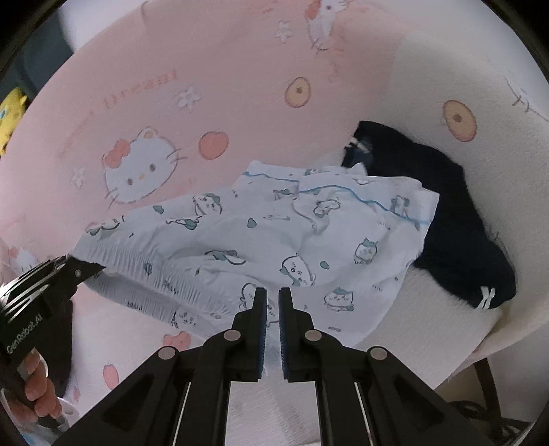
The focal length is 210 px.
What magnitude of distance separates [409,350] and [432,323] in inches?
1.95

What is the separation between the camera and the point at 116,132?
319 millimetres

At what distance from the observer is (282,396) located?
0.687 ft

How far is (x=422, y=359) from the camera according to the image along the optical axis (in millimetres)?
187

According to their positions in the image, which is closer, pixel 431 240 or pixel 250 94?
pixel 431 240

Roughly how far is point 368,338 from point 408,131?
0.33 m

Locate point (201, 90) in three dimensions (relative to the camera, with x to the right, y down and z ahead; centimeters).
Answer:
(-15.6, -31.7, 36.2)

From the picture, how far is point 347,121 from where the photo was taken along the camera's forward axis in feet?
1.23

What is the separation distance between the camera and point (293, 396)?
0.679 feet

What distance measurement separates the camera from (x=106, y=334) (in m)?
0.29

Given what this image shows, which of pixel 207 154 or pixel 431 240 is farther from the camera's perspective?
pixel 207 154

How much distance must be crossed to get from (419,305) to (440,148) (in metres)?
0.23

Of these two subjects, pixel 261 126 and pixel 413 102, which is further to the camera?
pixel 261 126

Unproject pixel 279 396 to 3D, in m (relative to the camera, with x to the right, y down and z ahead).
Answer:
(0.008, 0.203, 0.210)

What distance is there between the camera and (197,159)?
403 mm

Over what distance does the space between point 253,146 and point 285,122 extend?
0.293 ft

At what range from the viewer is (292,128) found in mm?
400
